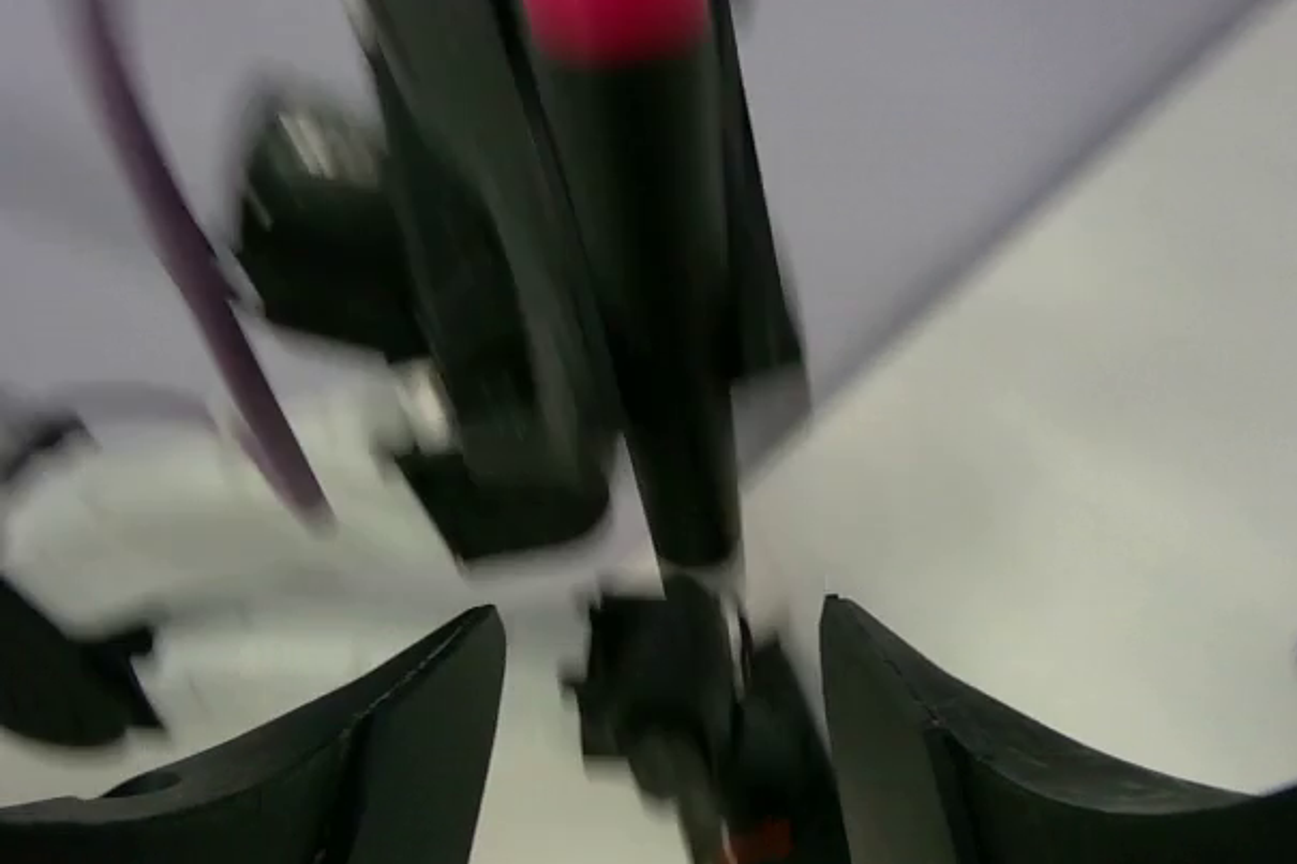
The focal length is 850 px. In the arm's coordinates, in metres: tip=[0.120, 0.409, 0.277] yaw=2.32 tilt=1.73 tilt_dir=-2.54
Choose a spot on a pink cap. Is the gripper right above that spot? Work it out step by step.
Pink cap: at (607, 28)
Spot straight below the gripper: below the image
Gap right in the image ≈ 0.063 m
Gap up in the image ≈ -0.023 m (measured parallel to the ground, though from here the point appears above the landing spot)
Image right, in the arm's axes = (cos(yaw), sin(yaw)) = (cos(2.32), sin(2.32)) = (-0.681, 0.732)
Image up, in the arm's axes = (-sin(yaw), cos(yaw)) = (-0.732, -0.681)
Move = gap right · image right + gap up · image up = 0.063 · (-0.681, 0.732) + (-0.023) · (-0.732, -0.681) = (-0.026, 0.062) m
New position = tip + move = (0.120, 0.409) + (-0.026, 0.062) = (0.094, 0.471) m
Distance to move = √((-0.026)² + 0.062²) = 0.067 m
Lined up (within 0.02 m)? 0.067 ≥ 0.02, so no
